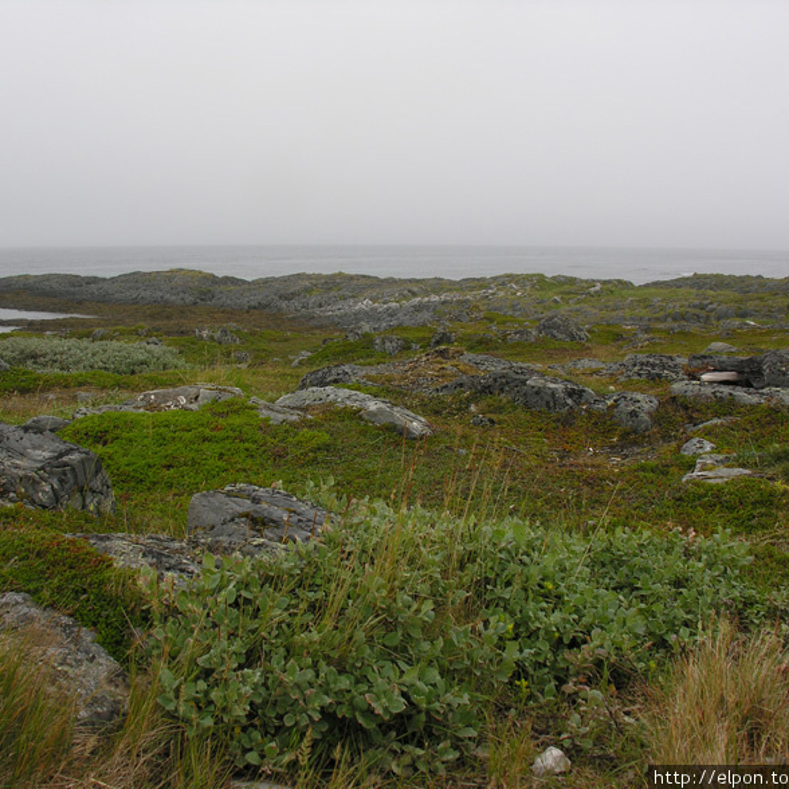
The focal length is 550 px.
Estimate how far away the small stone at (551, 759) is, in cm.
278.3
